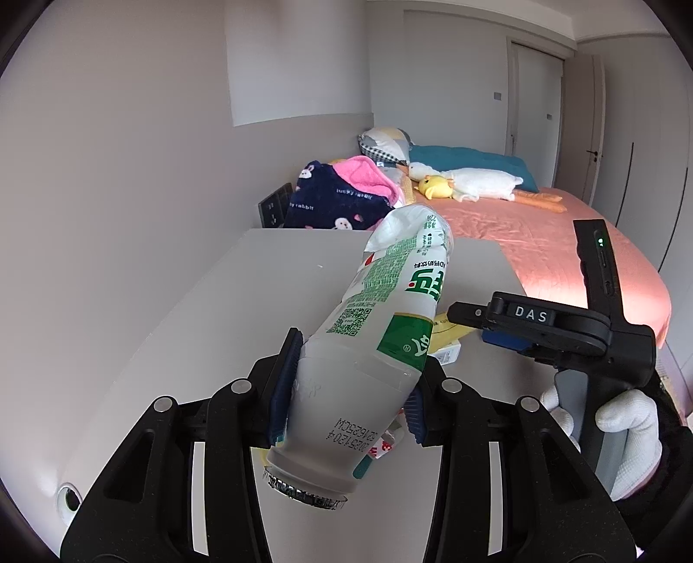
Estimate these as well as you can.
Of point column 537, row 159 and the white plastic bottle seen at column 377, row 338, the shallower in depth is the white plastic bottle seen at column 377, row 338.
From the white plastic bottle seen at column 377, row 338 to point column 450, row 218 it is 126.3 centimeters.
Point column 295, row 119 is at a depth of 67.4 centimeters.
